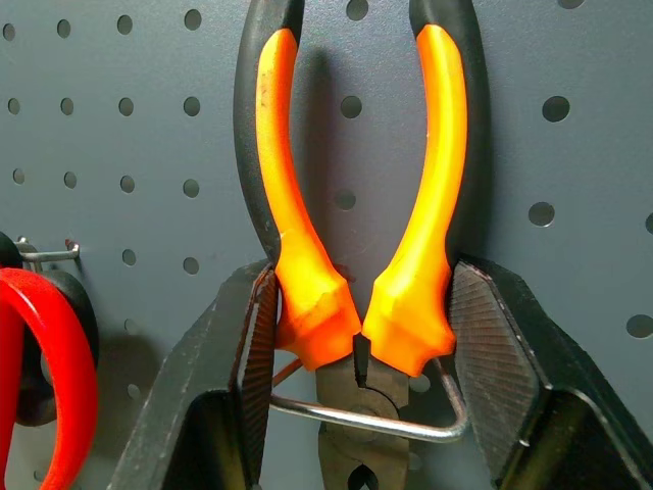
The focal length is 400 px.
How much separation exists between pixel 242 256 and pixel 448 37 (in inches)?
3.05

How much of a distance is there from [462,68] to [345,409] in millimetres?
79

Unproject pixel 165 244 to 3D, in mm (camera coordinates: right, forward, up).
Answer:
(-49, 128, -1)

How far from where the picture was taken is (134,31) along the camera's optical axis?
12.0 cm

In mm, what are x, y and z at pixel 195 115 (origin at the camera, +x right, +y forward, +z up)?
(-37, 118, 37)

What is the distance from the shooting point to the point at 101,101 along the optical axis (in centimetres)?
12.7

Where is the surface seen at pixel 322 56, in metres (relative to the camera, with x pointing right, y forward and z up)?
(0.000, 0.104, 0.048)

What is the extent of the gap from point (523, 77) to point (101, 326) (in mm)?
150

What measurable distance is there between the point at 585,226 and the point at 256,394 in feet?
0.276

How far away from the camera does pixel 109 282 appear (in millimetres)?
137

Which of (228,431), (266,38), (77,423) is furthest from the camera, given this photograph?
(77,423)

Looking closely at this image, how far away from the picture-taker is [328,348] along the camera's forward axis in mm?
91

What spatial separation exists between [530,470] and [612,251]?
0.060m

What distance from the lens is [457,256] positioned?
0.289 feet

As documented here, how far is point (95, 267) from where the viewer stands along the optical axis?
5.44 inches

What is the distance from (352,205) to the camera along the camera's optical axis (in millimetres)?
107

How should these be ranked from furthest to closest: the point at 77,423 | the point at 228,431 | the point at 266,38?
the point at 77,423
the point at 266,38
the point at 228,431

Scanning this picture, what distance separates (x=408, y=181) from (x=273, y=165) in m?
0.037

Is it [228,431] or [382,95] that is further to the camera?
[382,95]

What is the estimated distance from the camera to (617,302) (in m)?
0.097

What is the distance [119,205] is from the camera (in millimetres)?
131

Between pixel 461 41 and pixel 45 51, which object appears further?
pixel 45 51
